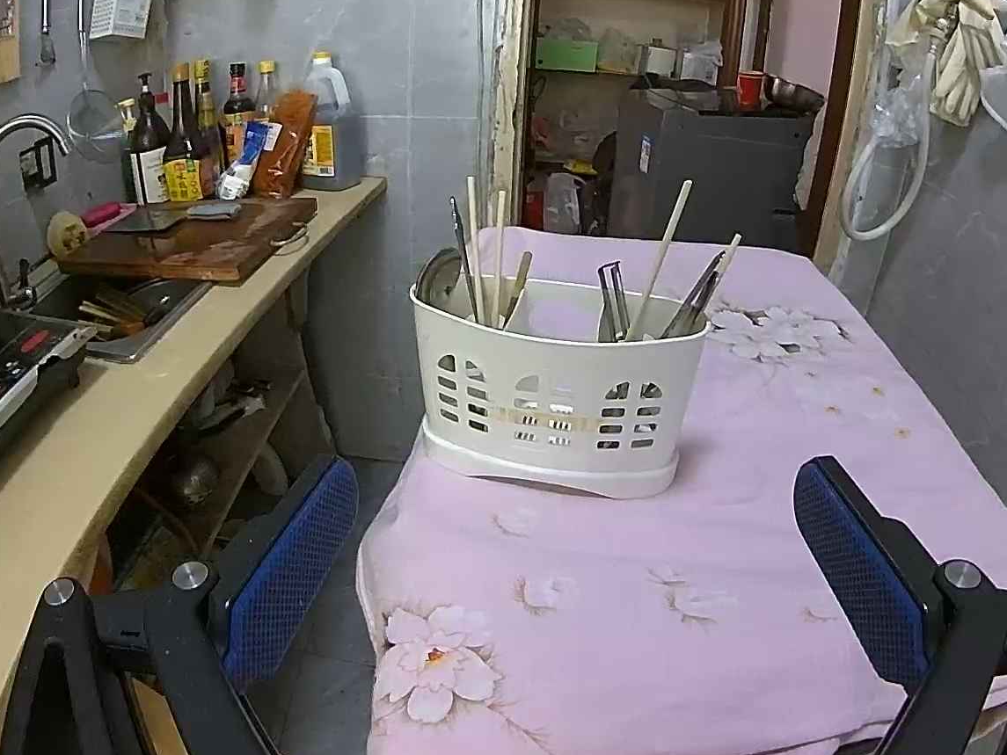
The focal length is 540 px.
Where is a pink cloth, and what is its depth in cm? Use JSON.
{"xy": [563, 645], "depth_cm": 23.4}
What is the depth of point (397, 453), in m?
1.29
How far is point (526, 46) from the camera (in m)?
0.94
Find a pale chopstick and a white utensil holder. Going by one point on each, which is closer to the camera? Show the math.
Pale chopstick: at (475, 260), depth ≈ 35.9 cm
White utensil holder: at (548, 402), depth ≈ 32.6 cm
Depths: 32.6 < 35.9
Closer: white utensil holder
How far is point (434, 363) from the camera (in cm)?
33.8
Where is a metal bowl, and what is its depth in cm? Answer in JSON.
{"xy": [783, 93], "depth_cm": 137.6}
